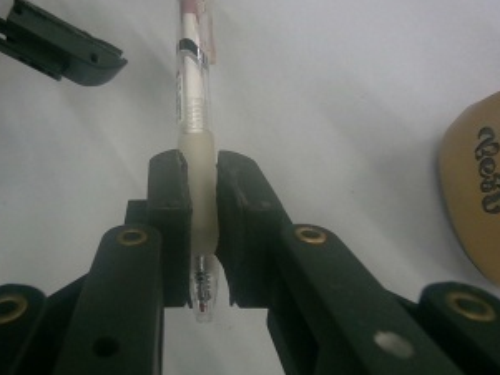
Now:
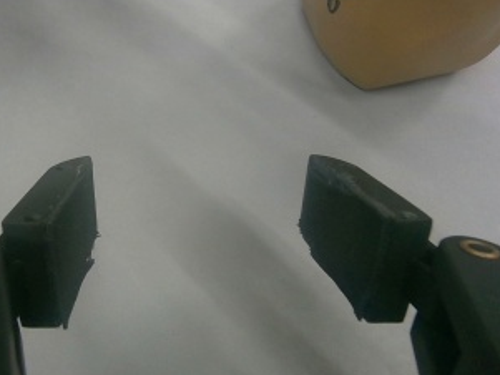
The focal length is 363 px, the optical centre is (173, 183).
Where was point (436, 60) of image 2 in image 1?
out of view
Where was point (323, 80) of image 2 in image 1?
[447, 257]
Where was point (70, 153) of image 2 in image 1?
hidden
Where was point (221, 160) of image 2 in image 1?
hidden
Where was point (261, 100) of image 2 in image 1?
[377, 265]
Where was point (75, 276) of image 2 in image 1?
on the gripper
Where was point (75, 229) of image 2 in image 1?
on the gripper
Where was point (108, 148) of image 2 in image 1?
hidden
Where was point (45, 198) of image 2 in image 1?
on the gripper
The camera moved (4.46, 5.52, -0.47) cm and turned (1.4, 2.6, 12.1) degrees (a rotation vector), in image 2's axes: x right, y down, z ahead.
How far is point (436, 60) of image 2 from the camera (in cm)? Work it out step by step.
Match in image 1: out of view, so can't triangulate
Depth by eye ≈ 13.1 cm
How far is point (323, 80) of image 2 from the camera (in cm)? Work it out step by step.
Match in image 1: (447, 257)
Lens distortion: small
Without the rotation = (447, 257) rotated by (-1.4, -2.6, -12.1) degrees = (433, 208)
Shift in y = 208 − 80 = 128 px
Pixels from centre = 208 − 183 = 25 px
Depth = (focal length × move down − pixels from centre × move ahead) ÷ shift = (363 × 5.52 − 25 × (-0.47)) ÷ 128 = (2003.76 − (-11.75)) ÷ 128 = 2015.51 ÷ 128 = 15.7 cm
